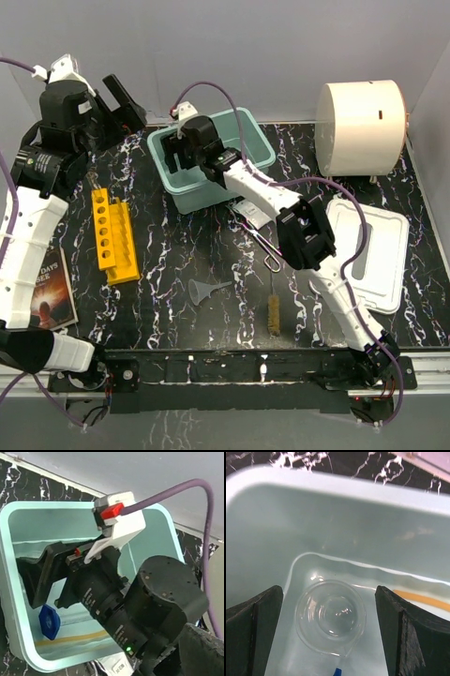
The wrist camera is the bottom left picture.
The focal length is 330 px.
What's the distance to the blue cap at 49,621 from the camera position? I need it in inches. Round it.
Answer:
20 inches
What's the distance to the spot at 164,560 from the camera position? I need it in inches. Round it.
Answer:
13 inches
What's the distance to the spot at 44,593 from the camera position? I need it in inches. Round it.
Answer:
15 inches
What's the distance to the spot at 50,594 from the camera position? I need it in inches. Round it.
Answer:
20 inches
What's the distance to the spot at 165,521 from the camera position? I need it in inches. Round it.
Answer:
22 inches
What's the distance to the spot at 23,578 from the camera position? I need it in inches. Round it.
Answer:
17 inches
